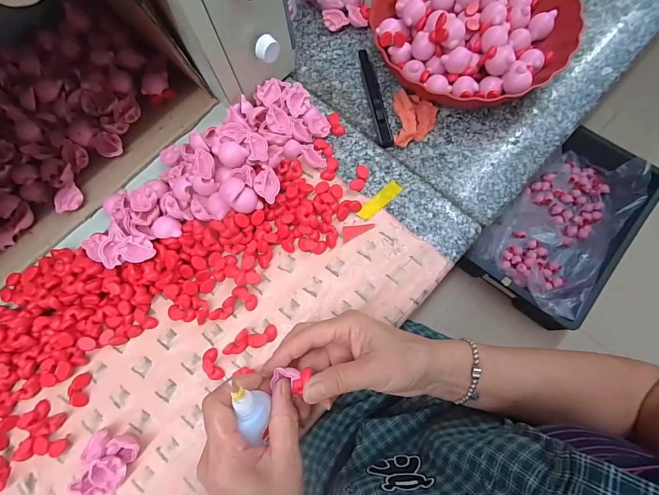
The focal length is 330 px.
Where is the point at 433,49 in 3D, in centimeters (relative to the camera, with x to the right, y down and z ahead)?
(12.7, -24.1, 40.5)

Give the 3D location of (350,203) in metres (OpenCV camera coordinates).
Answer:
(0.024, -0.050, 0.372)

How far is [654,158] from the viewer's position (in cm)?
114.5

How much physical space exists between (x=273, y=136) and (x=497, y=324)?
993 millimetres

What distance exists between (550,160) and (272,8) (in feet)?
3.651

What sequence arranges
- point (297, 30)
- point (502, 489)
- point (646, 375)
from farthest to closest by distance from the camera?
point (297, 30) → point (646, 375) → point (502, 489)

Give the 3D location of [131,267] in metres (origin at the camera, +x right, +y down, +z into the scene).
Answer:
(-0.203, 0.020, 0.340)

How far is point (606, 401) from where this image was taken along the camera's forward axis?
0.906 feet

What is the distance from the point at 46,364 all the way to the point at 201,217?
21.8cm

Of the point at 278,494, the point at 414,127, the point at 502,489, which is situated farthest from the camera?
the point at 414,127

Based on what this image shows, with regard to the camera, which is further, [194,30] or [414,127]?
[414,127]

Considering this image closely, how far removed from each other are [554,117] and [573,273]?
0.832 metres

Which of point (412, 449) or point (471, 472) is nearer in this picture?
point (471, 472)

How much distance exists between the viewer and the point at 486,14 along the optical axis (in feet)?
1.332

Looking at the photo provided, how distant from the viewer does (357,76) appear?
45.2cm

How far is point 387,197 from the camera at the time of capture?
1.275 ft

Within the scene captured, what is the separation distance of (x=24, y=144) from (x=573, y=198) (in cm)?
141.1

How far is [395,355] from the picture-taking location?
267 mm

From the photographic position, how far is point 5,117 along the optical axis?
15.88 inches

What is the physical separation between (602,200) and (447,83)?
3.503 feet

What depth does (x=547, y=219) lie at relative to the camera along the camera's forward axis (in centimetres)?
111.3

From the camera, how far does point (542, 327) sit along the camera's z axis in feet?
3.327

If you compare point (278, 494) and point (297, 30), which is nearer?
point (278, 494)
